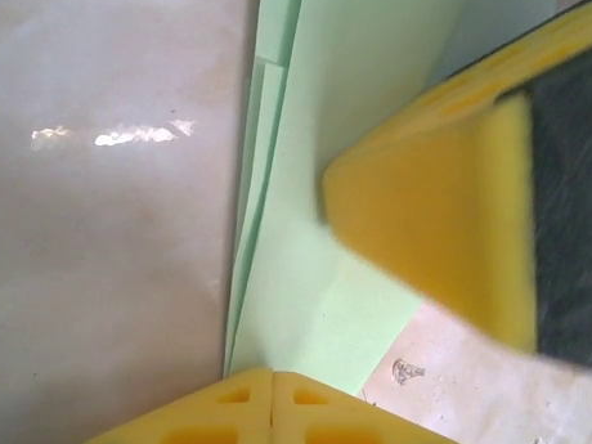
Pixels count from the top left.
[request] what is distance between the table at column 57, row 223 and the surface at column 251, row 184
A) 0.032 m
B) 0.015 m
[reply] A
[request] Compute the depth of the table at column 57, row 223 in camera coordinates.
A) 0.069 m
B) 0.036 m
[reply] A
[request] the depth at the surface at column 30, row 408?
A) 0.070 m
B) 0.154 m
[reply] A
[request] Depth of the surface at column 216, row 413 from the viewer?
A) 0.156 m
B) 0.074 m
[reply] B
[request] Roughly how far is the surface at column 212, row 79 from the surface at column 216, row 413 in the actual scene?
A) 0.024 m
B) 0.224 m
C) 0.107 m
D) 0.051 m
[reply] D
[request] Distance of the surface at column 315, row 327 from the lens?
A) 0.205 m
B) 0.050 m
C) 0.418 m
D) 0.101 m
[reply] D
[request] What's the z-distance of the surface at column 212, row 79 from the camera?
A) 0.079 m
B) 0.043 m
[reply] A
